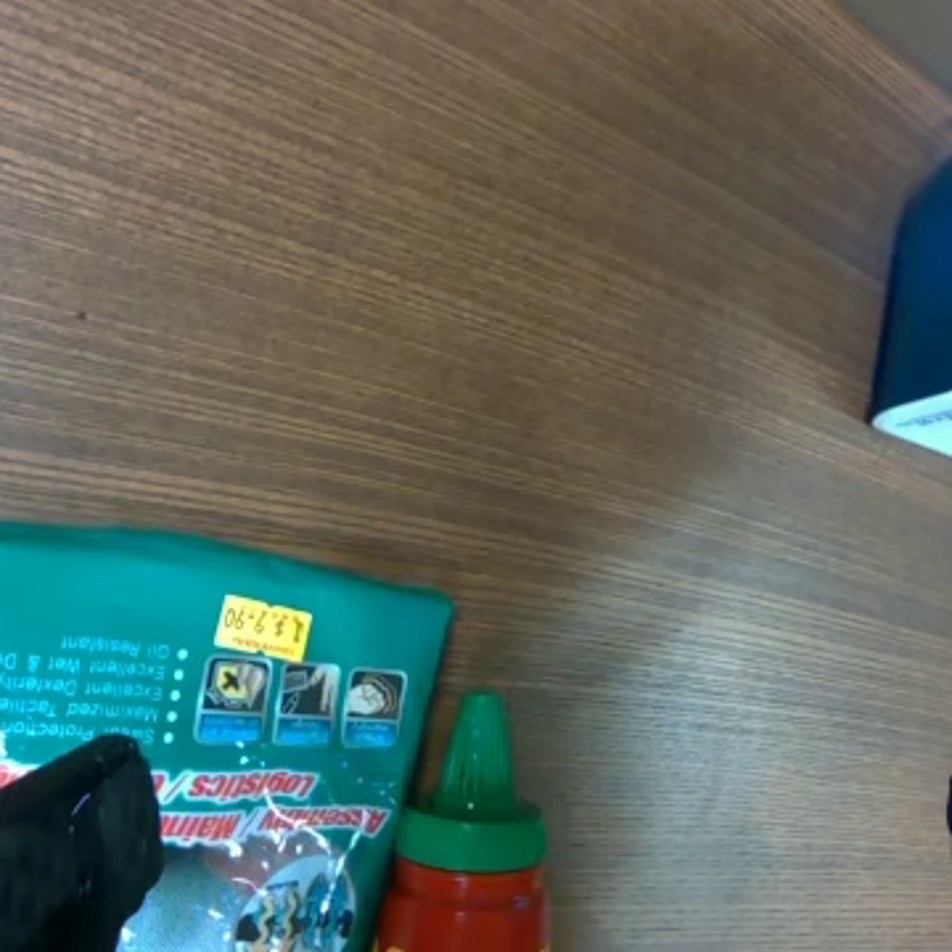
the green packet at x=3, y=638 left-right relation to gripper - Left
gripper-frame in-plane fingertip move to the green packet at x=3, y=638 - 11.8 cm left, 3.6 cm down
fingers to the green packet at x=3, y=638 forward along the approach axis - 7.4 cm
